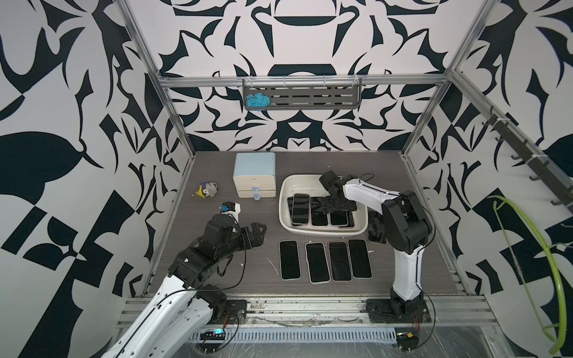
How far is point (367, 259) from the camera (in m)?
0.860
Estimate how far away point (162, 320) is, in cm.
44.2
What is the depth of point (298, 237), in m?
0.917
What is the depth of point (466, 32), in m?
0.817
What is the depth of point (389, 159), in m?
1.223
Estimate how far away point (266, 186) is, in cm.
97.5
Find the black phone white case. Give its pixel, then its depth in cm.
(338, 251), 90.4 cm
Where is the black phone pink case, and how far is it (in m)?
(289, 249), 0.885 m
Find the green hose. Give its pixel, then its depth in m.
(563, 338), 0.503 m
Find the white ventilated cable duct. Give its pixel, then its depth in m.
(294, 334), 0.717 m
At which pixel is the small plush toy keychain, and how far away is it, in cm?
(208, 189), 101.7 cm
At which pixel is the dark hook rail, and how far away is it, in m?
(555, 183), 0.546 m
